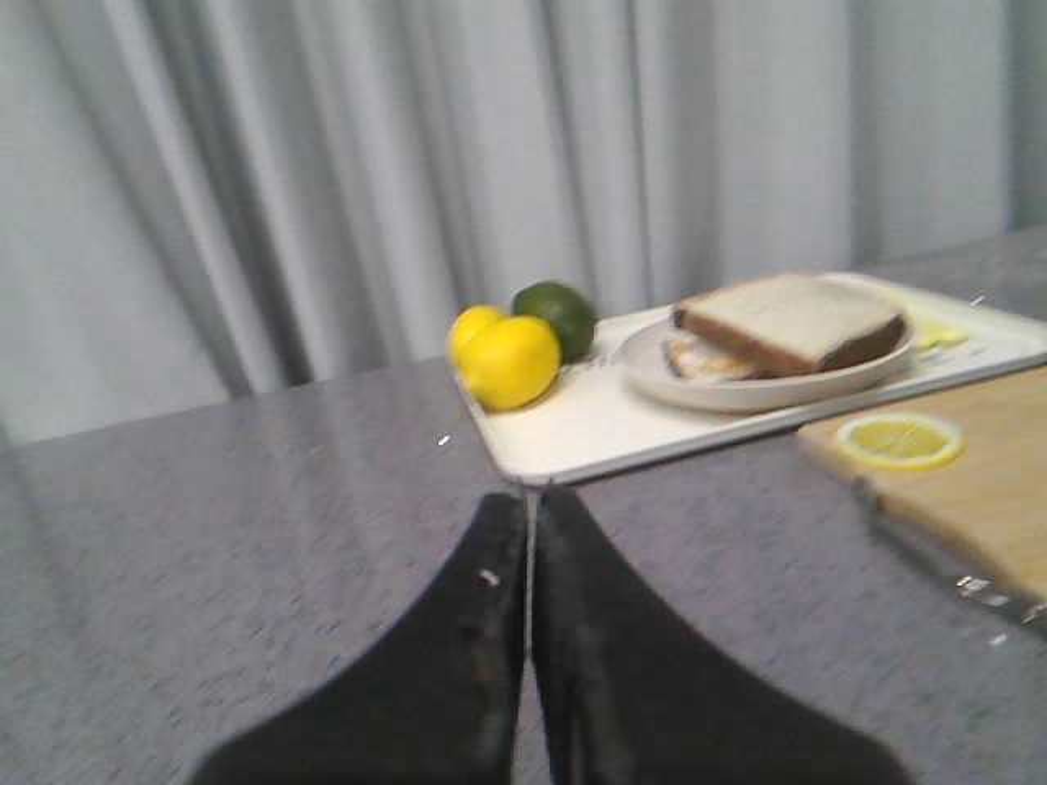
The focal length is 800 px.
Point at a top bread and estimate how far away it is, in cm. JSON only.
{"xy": [790, 322], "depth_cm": 50.0}
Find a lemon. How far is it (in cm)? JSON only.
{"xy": [511, 360], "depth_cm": 55.0}
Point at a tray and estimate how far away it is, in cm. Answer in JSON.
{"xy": [594, 426], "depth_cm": 52.4}
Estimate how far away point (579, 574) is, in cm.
9.0
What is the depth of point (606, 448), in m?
0.488
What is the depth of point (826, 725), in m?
0.063
